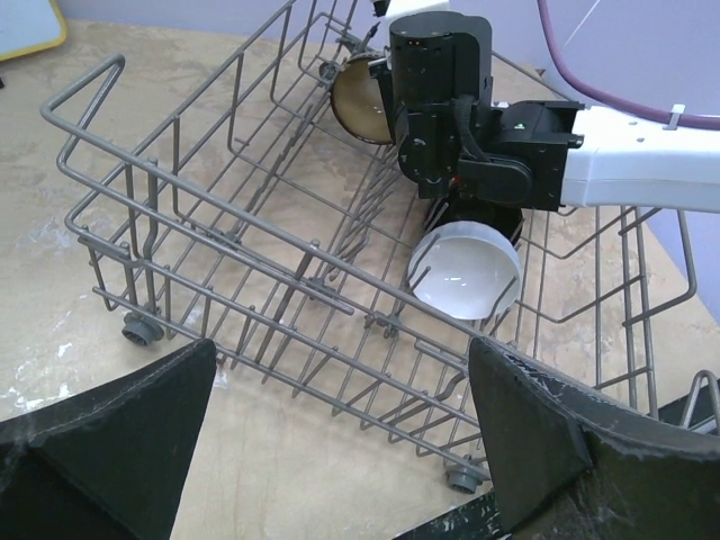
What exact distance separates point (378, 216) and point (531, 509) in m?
0.49

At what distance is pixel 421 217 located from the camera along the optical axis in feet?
1.94

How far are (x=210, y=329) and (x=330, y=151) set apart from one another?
30.2 cm

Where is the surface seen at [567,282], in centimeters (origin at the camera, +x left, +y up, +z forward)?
(-29.1, -1.3, 62.8)

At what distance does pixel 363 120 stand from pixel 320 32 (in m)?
0.28

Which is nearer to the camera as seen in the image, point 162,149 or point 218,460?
point 218,460

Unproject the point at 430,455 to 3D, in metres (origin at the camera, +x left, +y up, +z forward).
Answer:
(-0.065, -0.182, 0.438)

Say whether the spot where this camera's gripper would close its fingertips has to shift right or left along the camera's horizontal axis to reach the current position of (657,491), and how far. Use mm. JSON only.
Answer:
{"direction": "right", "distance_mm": 45}

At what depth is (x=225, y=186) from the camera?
516 mm

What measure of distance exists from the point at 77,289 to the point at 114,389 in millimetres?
371

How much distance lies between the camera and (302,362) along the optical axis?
43.9cm

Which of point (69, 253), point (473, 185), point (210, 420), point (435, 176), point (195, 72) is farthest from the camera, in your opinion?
point (195, 72)

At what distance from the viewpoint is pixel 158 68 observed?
57.6cm

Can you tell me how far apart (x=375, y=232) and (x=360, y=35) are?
1.339ft

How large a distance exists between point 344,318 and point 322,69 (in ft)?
1.28

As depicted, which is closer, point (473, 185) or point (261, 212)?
point (473, 185)

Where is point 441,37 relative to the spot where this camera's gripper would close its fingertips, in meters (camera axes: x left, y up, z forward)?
(-0.058, 0.180, 0.138)

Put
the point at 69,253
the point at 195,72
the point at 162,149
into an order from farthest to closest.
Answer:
the point at 195,72
the point at 162,149
the point at 69,253

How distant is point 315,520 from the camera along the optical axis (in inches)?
14.73

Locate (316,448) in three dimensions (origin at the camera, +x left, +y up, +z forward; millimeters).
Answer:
(45, -161, 404)

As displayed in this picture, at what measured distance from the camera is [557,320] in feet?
1.79

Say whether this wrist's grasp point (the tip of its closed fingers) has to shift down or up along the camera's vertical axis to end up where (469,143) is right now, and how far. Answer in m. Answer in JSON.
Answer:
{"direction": "up", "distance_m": 0.119}

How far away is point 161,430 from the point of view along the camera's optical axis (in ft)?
0.35

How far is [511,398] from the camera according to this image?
0.11m

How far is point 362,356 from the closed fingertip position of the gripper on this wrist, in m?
0.32

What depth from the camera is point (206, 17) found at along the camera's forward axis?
63.3cm
